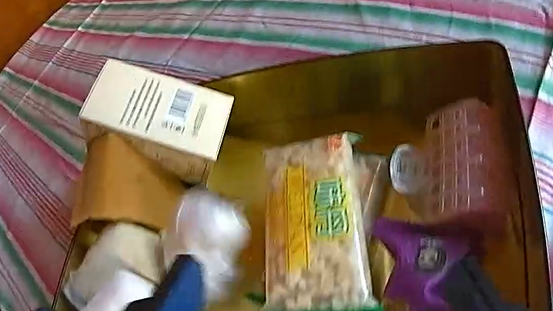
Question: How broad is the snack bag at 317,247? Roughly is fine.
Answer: Just about 0.05 m.

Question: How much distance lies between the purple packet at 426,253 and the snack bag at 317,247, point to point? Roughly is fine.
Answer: It's about 0.05 m.

